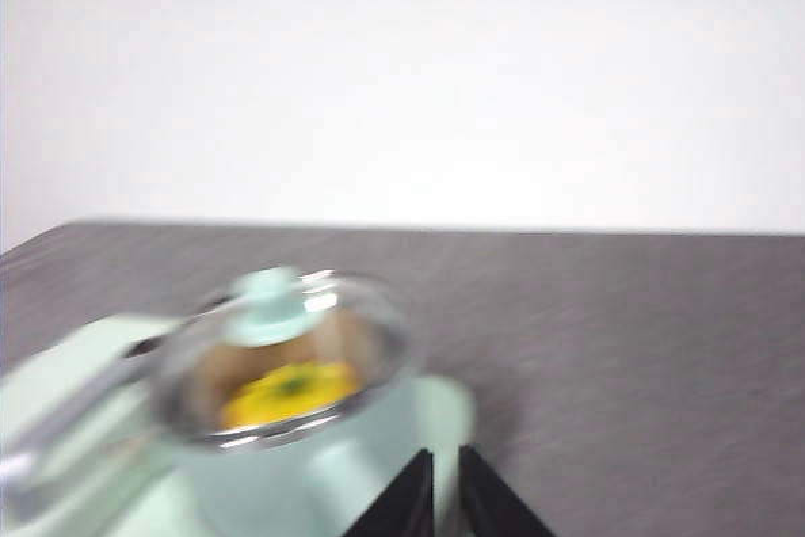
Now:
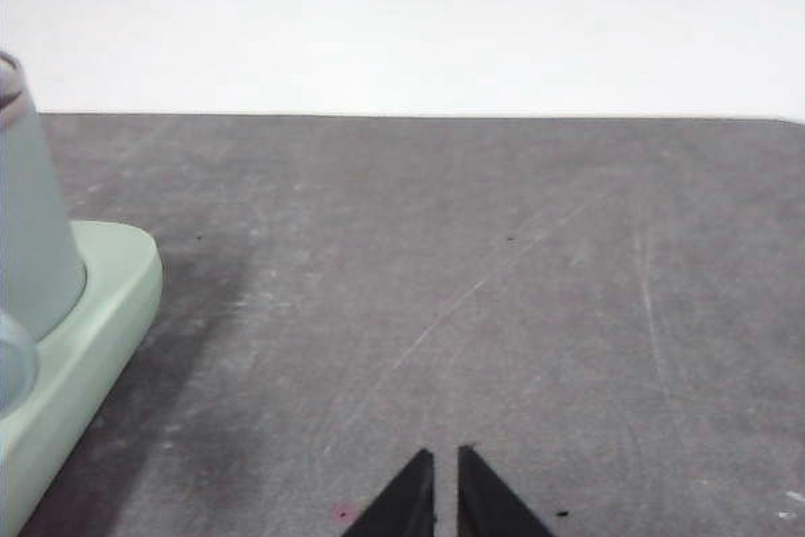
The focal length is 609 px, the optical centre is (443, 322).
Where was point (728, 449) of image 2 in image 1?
out of view
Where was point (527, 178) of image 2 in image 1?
[784, 315]
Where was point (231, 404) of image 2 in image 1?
out of view
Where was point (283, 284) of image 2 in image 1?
[554, 422]
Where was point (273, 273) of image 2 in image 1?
[544, 409]
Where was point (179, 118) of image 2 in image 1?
[462, 235]
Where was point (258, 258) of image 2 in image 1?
[532, 392]
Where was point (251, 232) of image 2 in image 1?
[525, 364]
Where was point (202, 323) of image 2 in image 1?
[493, 455]
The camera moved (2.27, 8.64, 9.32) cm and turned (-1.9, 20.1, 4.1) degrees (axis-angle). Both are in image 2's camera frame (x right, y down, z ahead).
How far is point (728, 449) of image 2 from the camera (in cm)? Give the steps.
In image 1: out of view, so can't triangulate
Depth: about 28.4 cm
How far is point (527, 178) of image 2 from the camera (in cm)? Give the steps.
In image 1: (784, 315)
Lens distortion: small
Corrected for the turn = (784, 315) rotated by (1.9, -20.1, -4.1) degrees = (540, 282)
Shift in y = 282 - 178 = 104 px
Pixels from centre = 282 - 322 = -40 px
Depth = (focal length * move down - pixels from centre * move ahead) / shift = (609 * 8.64 - (-40) * 9.32) / 104 = (5261.76 - (-372.8)) / 104 = 5634.56 / 104 = 54.2 cm
